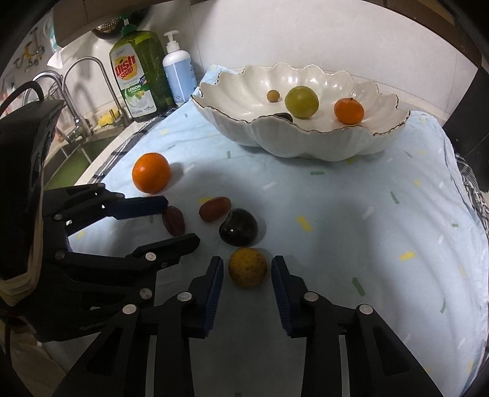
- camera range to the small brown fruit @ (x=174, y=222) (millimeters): 153
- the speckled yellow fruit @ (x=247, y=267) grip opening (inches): 1.0
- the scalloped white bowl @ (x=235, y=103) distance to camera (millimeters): 268
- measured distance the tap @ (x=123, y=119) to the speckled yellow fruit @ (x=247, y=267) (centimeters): 50.6
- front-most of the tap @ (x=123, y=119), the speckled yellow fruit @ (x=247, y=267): speckled yellow fruit
